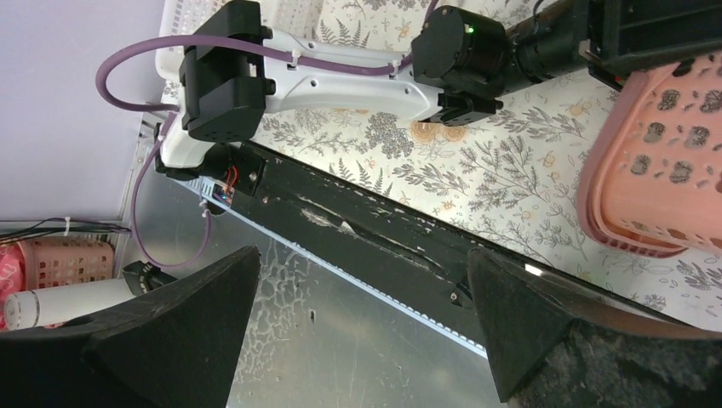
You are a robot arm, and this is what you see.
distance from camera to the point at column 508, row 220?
Around 44.4 centimeters.
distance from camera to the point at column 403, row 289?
Around 50.8 centimeters.
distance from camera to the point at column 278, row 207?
Around 62.2 centimeters.
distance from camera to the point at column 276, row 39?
Around 30.6 centimeters.
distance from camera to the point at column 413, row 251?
Around 50.4 centimeters.
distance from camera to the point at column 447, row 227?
Around 49.0 centimeters.
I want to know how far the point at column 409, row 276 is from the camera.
The point at column 409, row 276 sits about 50.3 centimeters away.
